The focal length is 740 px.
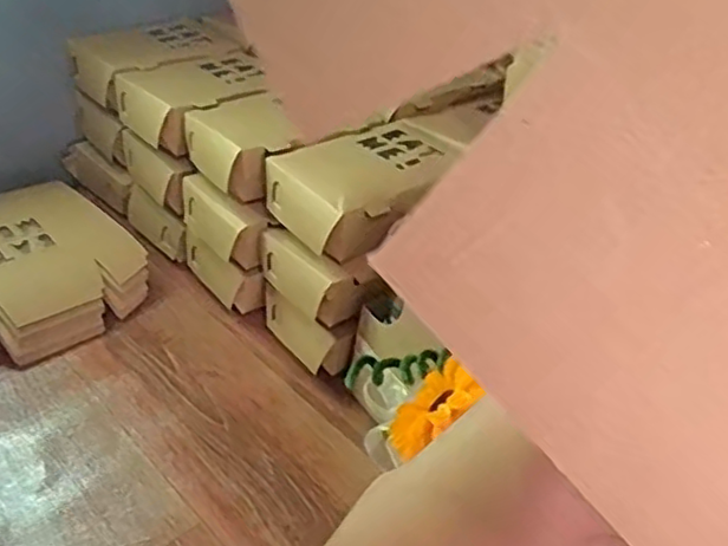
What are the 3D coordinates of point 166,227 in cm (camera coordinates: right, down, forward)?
(-18.7, -4.3, 68.2)

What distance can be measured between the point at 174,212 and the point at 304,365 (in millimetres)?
190

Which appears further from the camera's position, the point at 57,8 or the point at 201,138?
the point at 57,8

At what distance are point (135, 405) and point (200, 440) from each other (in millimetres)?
57

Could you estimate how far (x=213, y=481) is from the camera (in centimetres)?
51.6

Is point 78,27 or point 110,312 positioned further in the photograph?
point 78,27

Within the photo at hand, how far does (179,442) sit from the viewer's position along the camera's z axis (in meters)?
0.537

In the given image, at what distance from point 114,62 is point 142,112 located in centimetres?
5.1

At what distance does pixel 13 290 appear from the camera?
0.569 m

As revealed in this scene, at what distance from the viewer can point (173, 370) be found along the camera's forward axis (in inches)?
23.06

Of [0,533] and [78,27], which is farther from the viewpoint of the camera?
[78,27]

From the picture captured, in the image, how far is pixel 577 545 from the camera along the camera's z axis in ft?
0.514

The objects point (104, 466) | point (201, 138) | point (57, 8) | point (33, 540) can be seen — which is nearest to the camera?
point (33, 540)

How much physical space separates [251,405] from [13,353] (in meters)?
0.191

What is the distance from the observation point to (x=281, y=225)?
0.581m

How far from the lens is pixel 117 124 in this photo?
0.687m

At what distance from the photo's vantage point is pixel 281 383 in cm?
60.2

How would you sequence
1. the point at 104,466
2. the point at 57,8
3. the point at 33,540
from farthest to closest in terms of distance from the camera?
1. the point at 57,8
2. the point at 104,466
3. the point at 33,540

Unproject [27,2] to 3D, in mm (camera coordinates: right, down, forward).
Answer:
(-377, -303, 797)

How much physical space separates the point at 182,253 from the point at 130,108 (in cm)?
14.3

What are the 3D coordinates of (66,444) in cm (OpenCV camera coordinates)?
(-21.5, 12.5, 51.6)

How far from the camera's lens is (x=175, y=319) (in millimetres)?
629
